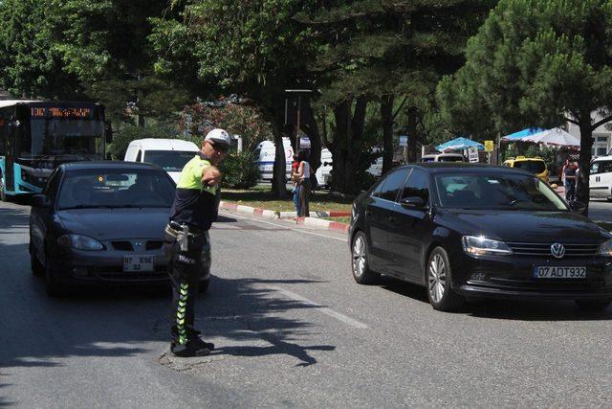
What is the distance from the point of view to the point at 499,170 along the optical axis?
1100cm

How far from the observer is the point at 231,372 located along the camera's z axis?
701cm

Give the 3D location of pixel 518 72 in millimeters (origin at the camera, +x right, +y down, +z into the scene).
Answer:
(4167, -2585, 18219)

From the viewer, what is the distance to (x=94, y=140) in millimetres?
27344

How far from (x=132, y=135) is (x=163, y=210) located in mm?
48184

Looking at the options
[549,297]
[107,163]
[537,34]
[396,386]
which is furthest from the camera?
[537,34]

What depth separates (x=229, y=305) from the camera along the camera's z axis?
1009 centimetres

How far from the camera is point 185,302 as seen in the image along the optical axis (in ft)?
24.3

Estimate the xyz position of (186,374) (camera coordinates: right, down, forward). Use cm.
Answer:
(-89, 126, 695)

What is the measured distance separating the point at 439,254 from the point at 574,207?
220 centimetres

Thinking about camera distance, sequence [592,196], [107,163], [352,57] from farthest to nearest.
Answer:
[592,196] > [352,57] > [107,163]

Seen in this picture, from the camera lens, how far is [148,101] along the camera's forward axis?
129ft

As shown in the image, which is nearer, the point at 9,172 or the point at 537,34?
the point at 537,34

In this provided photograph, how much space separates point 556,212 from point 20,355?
588 cm

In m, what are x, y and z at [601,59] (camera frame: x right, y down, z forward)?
(5.72, -2.79, 17.97)

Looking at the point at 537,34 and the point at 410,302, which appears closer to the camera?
the point at 410,302

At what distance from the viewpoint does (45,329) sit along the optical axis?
339 inches

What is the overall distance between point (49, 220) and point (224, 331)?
3.26m

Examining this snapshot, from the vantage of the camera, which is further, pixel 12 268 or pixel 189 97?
pixel 189 97

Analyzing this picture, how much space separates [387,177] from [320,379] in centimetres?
553

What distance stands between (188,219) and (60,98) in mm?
52275

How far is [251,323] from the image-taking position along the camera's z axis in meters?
9.02

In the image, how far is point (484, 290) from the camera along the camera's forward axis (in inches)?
363
